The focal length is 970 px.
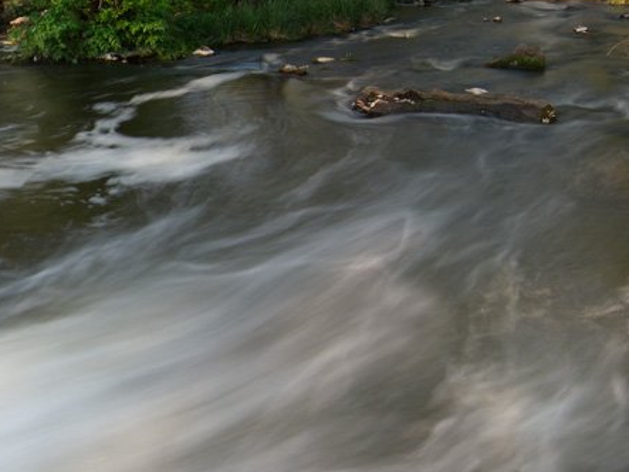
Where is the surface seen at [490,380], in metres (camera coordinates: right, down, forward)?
(1.02, 0.85, 5.95)

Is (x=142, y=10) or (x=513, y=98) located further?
(x=142, y=10)

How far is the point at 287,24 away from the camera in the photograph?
818 inches

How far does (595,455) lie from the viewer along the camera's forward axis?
5.25m

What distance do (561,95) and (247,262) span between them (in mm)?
7837

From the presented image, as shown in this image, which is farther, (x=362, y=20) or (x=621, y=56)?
(x=362, y=20)

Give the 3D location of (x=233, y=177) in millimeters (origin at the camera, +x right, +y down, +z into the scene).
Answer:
(-900, -646, 10627)

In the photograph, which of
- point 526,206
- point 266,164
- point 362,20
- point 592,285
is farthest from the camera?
point 362,20

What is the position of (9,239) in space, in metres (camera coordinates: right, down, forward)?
(-2.67, 0.03, 8.24)

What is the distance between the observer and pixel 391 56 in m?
18.2

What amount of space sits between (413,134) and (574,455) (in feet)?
24.5

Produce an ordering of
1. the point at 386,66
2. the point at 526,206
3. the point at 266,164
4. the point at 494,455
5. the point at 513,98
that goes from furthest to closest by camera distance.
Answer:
the point at 386,66 > the point at 513,98 > the point at 266,164 > the point at 526,206 > the point at 494,455

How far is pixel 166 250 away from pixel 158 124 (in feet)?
16.6

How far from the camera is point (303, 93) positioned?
1486 cm

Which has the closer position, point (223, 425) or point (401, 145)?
point (223, 425)

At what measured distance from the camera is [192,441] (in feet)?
17.4

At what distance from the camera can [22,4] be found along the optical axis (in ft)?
77.3

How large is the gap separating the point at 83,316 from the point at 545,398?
124 inches

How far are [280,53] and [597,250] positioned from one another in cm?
1169

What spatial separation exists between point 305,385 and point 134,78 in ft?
37.5

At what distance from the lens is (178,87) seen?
15578 mm

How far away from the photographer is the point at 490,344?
6435 mm

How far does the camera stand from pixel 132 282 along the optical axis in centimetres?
760
